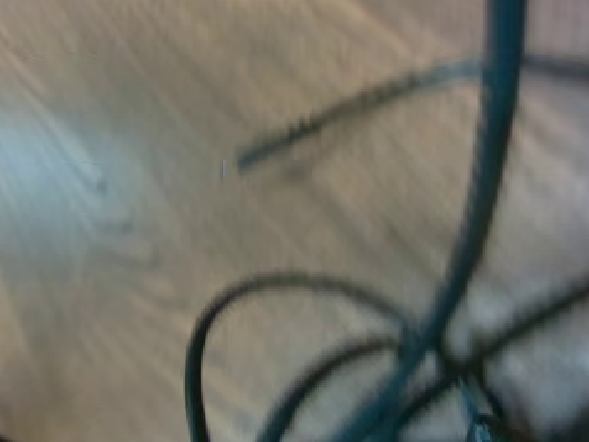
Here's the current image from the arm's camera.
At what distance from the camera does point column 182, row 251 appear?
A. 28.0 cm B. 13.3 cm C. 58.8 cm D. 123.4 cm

A. 28.0 cm

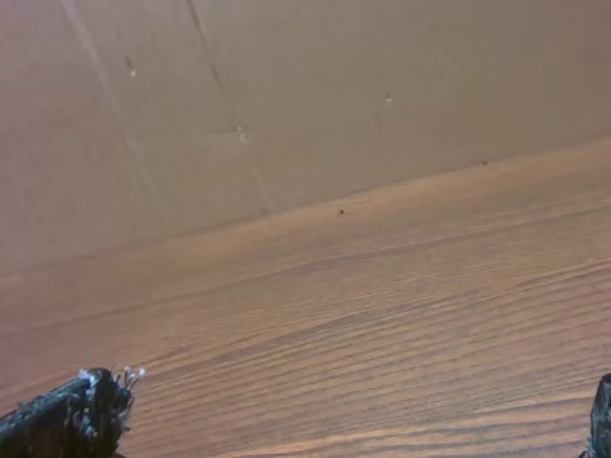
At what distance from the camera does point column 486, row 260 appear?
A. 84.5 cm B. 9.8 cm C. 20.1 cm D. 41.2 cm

D. 41.2 cm

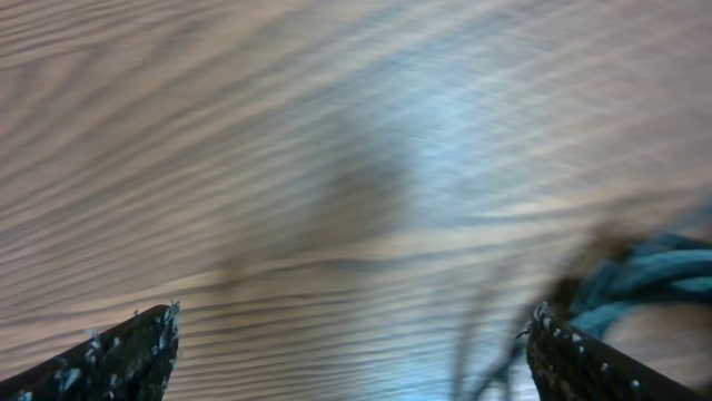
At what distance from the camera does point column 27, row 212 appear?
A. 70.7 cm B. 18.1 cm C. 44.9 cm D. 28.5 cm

B. 18.1 cm

